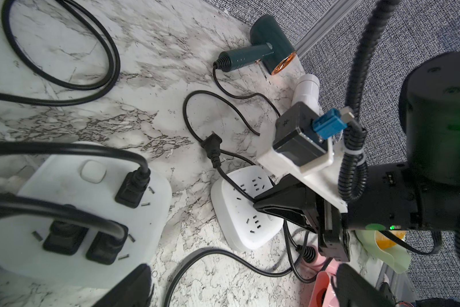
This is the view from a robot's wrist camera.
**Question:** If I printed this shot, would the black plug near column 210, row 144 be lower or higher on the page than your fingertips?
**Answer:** In the shot, the black plug near column 210, row 144 appears higher than the fingertips.

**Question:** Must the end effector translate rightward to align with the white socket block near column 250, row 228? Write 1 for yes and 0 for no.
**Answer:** 1

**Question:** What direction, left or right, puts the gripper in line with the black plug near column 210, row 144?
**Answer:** For the black plug near column 210, row 144, it's left.

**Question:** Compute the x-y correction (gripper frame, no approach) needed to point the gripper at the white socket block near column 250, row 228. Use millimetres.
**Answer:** It's 13 mm to the right and 83 mm down.

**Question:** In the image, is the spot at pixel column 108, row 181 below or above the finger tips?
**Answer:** In the image, the spot at pixel column 108, row 181 is above the finger tips.

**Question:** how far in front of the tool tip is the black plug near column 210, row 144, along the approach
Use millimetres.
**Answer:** Looks like 175 mm.

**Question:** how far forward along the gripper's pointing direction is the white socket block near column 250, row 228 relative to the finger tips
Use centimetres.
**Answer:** Approximately 11.4 cm.

